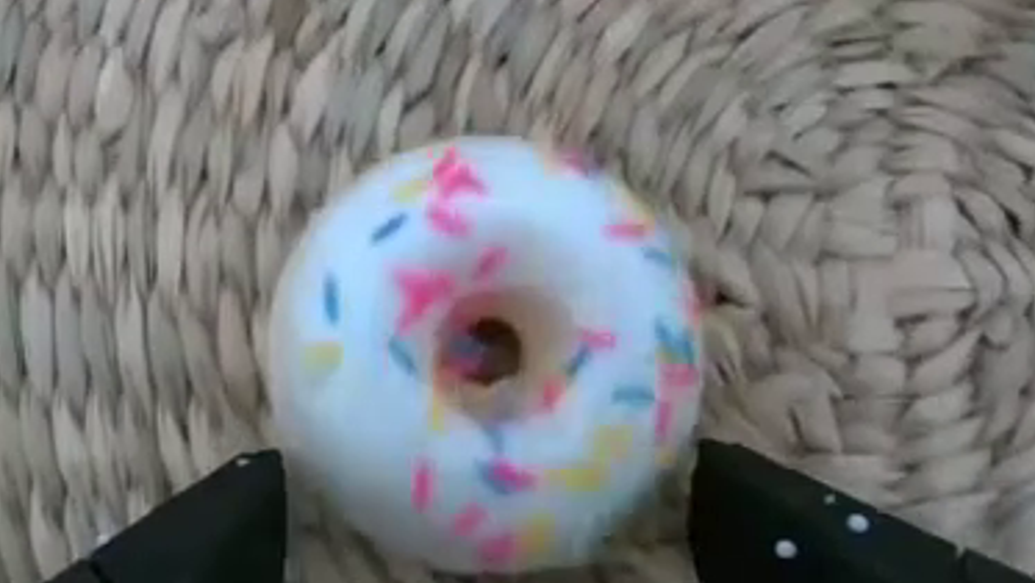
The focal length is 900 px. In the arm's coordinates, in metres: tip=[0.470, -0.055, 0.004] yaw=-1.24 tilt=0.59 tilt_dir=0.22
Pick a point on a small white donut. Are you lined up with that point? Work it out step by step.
Small white donut: pixel (484, 387)
Going straight down, the gripper lands at: (478, 469)
Offset right in the picture ~ -0.002 m
Offset up in the picture ~ 0.008 m
Picture right, in the arm's axes = (cos(yaw), sin(yaw)) = (cos(-1.24), sin(-1.24)) = (0.325, -0.946)
Picture up, in the arm's axes = (-sin(yaw), cos(yaw)) = (0.946, 0.325)
Move = offset right * picture right + offset up * picture up = -0.002 * (0.325, -0.946) + 0.008 * (0.946, 0.325) = (0.007, 0.004) m
Goal = tip + move = (0.470, -0.055) + (0.007, 0.004) = (0.477, -0.051) m
Distance to move = sqrt(0.007**2 + 0.004**2) = 0.008 m
Lined up (within 0.02 m)? 0.008 < 0.02, so yes
